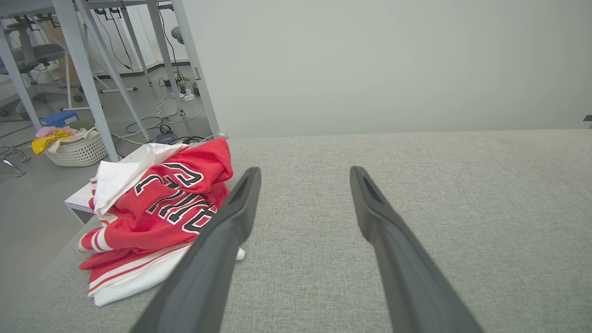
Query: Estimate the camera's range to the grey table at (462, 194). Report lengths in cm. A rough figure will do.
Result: approximately 29 cm
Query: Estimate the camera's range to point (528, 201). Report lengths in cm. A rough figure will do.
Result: approximately 27 cm
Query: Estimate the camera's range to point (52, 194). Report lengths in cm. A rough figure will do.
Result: approximately 94 cm
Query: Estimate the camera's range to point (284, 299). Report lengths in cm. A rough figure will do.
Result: approximately 21 cm
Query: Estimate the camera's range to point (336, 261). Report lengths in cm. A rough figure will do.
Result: approximately 23 cm
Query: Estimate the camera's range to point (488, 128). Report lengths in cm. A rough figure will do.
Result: approximately 66 cm
